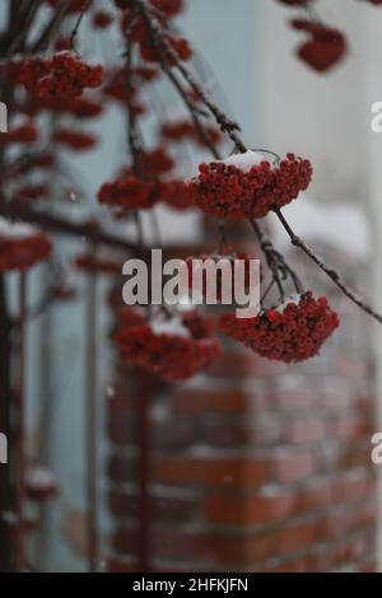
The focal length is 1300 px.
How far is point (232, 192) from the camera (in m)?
1.012
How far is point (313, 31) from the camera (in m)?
1.218
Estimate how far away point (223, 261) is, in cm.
108.3
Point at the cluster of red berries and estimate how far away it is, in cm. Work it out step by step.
Pixel: (248, 185)
Edge pixels: (191, 194), (311, 176)
Size in the image = √((311 - 191)² + (194 - 176)²) = 121 px
Real size ≈ 9.5 cm
Depth = focal length × real size / size in the image = 1300 × 9.5 / 121 = 102.1 cm
